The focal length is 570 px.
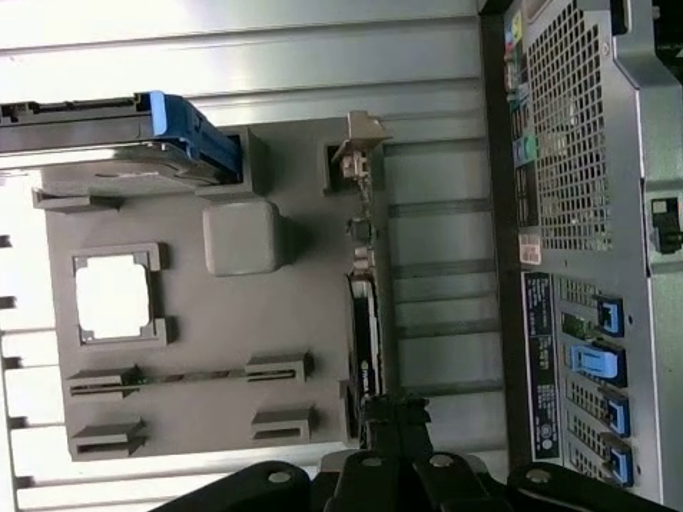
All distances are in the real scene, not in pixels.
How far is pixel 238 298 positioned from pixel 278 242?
5.87 inches

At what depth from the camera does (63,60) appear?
37.4 cm

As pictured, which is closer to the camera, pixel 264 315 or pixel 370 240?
pixel 370 240

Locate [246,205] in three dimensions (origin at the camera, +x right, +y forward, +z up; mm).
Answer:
(-37, 223, 20)

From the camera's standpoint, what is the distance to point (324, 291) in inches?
14.39

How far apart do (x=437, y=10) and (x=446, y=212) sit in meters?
0.131

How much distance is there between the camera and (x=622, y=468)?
22.1 centimetres

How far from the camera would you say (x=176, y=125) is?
21.1 cm

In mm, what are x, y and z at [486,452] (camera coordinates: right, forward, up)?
(96, 371, -131)

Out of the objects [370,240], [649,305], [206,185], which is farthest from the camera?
[206,185]

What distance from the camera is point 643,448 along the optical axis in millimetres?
210

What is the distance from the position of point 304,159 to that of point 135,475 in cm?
23.9

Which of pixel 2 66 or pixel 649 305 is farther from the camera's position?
pixel 2 66

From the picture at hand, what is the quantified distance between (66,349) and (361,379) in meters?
0.202

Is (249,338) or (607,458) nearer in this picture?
(607,458)

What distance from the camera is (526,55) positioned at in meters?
0.309

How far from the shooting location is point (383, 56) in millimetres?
364

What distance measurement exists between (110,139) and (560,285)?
0.841 feet

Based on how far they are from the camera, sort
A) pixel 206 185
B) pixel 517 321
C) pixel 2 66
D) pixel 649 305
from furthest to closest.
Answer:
pixel 2 66 > pixel 517 321 > pixel 206 185 > pixel 649 305

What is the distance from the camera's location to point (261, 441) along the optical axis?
0.349 m

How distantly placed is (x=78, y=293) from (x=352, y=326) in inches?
7.09

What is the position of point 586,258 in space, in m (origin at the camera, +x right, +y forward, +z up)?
(0.111, 0.251, -0.001)

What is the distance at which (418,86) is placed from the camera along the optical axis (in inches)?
14.32
